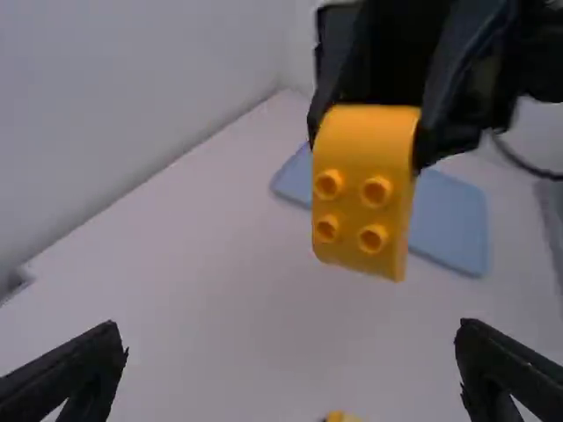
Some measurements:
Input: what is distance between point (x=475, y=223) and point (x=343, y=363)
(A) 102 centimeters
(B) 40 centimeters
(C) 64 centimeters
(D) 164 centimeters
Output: (B) 40 centimeters
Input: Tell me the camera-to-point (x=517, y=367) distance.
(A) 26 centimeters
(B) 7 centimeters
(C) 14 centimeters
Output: (B) 7 centimeters
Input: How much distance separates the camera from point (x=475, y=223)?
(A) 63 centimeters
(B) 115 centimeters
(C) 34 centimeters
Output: (A) 63 centimeters
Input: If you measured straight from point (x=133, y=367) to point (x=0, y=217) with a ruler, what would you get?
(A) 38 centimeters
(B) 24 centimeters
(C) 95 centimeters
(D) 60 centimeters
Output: (B) 24 centimeters
